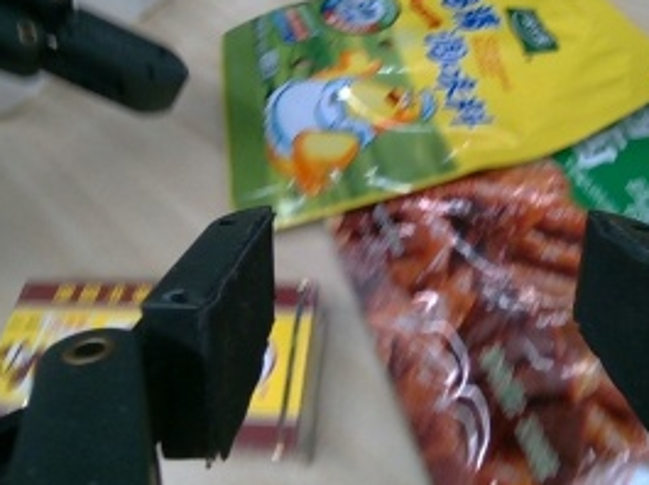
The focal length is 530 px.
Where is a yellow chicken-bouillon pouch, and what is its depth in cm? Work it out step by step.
Location: (407, 84)
Edges: (229, 132), (628, 22)
Apparent size = √((628 - 229)² + (132 - 22)²) = 414 px
Real size ≈ 19.9 cm
Distance = focal length · real size / apparent size = 530 · 19.9 / 414 = 25.5 cm
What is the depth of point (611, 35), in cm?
25.4
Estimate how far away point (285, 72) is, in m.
0.258
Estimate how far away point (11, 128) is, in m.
0.295
